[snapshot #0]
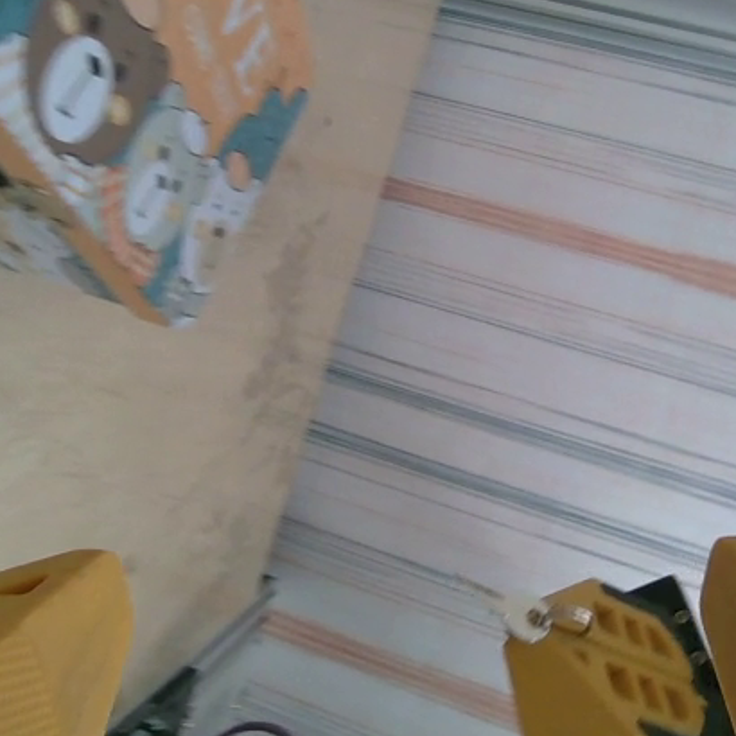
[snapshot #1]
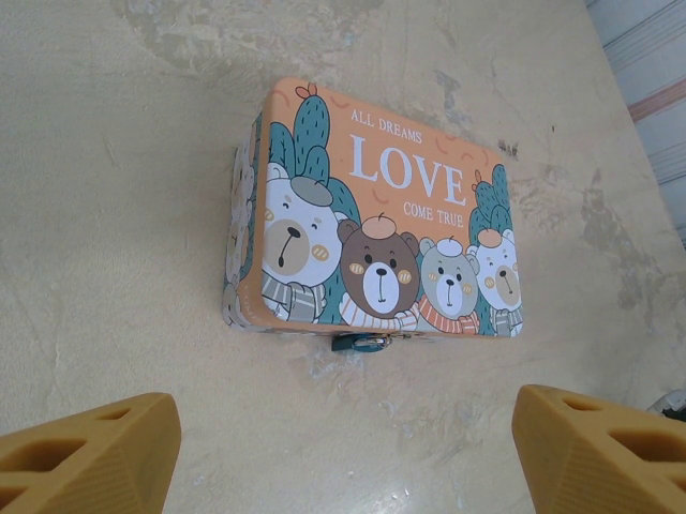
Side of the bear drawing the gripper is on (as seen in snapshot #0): right
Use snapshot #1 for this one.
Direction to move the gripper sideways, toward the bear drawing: right.
